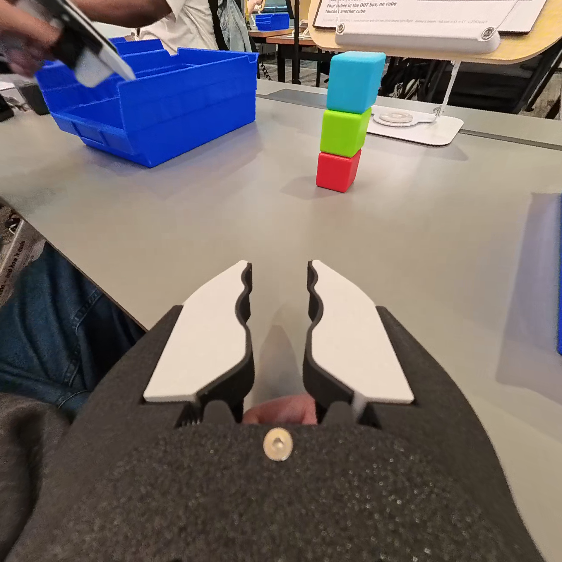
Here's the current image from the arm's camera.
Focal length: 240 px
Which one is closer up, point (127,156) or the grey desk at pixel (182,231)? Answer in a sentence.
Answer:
The nearer to the camera, of point (127,156) and the grey desk at pixel (182,231), is the grey desk at pixel (182,231).
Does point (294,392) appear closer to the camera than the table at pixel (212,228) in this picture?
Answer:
Yes
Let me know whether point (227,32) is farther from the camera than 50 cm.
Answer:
Yes
